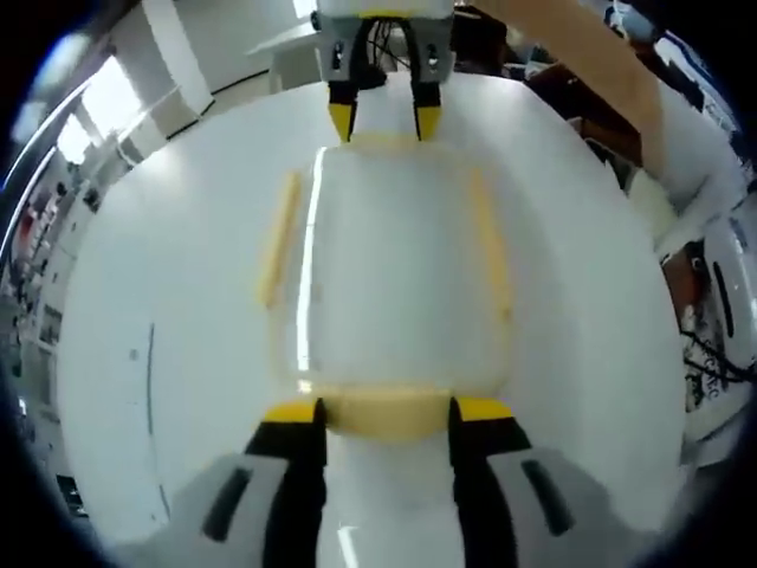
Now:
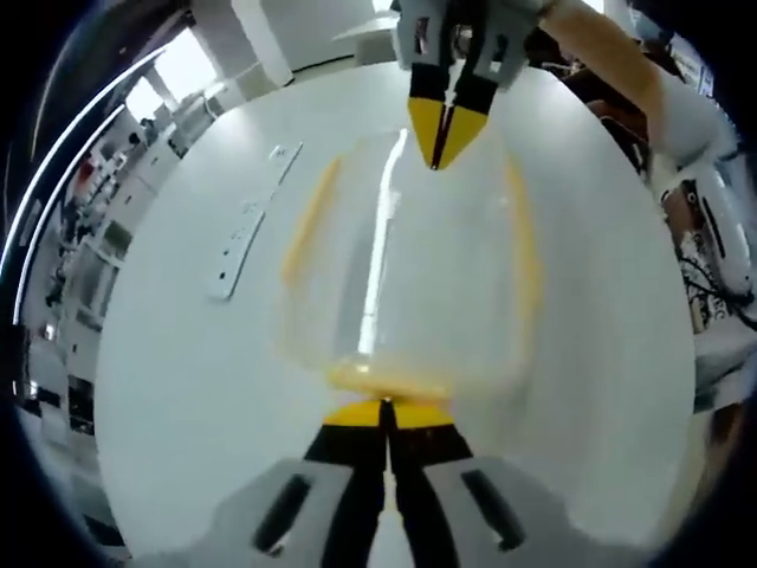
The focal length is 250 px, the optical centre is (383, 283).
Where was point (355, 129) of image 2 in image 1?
[207, 312]
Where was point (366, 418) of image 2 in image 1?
on the gripper
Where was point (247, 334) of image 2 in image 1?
out of view
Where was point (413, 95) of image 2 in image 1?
moved
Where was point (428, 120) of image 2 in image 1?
moved
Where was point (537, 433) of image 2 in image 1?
out of view
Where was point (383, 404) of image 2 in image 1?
on the gripper
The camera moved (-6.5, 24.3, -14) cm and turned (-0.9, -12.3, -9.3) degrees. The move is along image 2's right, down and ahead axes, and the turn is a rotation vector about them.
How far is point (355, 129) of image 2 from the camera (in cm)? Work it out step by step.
In image 1: (207, 312)
Lens distortion: too large to triangulate
Depth by eye ~ 33.7 cm
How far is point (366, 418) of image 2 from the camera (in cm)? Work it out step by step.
In image 1: it moves with the camera, so can't triangulate
Depth by eye ~ 8.4 cm
